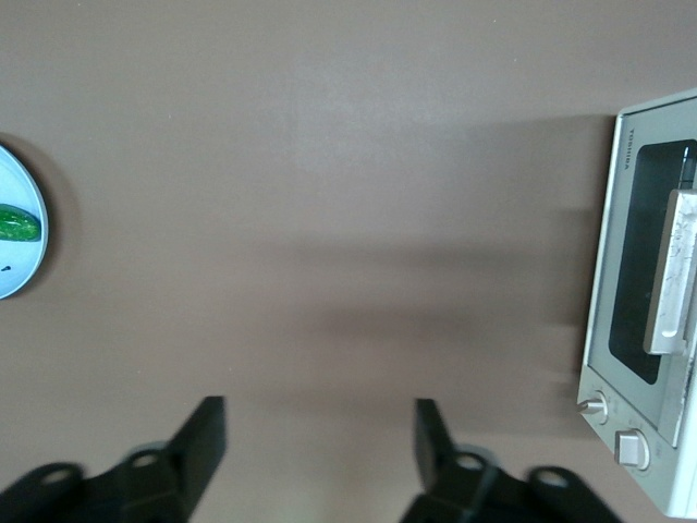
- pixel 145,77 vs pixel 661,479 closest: pixel 661,479
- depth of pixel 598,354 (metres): 0.48
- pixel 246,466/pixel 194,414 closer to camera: pixel 194,414
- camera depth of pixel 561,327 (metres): 0.54
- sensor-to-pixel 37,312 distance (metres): 0.58
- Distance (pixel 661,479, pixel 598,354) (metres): 0.15
